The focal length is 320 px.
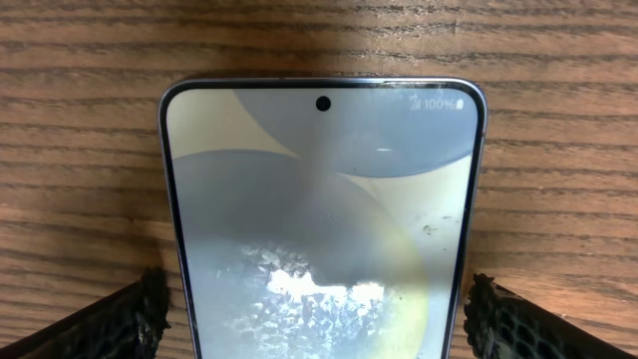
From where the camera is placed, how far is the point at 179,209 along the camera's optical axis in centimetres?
8.7

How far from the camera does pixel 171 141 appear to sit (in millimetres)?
81

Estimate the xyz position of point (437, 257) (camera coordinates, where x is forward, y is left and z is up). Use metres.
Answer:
(0.093, -0.034, -0.022)

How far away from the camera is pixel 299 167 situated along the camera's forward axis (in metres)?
0.084

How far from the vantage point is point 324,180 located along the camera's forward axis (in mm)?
86

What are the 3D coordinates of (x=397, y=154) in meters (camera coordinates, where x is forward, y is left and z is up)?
(0.083, -0.020, 0.007)

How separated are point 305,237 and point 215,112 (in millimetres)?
41

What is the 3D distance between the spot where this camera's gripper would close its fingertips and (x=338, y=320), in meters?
0.012

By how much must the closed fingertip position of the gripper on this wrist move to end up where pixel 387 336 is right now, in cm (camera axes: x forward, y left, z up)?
(0.6, -2.2, -1.5)

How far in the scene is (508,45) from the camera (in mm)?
76

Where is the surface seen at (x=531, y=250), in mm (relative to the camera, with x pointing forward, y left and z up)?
(95, -62, -21)

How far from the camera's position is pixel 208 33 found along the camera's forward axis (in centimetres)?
7.3

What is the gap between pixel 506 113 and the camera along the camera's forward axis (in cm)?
8.1

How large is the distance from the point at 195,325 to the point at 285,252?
0.038 m

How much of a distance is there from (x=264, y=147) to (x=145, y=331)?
0.059 metres

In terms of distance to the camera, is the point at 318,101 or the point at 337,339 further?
the point at 337,339

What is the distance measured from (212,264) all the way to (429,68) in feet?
0.255

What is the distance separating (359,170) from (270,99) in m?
0.029

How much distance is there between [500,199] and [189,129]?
0.278ft

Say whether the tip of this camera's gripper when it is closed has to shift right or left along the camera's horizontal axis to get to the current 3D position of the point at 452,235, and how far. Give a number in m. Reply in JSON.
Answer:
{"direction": "right", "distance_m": 0.038}

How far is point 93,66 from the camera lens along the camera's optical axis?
75 mm

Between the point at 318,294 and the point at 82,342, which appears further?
the point at 318,294

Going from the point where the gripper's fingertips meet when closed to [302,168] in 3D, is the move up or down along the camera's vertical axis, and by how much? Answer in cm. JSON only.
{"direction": "up", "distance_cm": 3.7}

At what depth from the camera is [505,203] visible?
89 mm
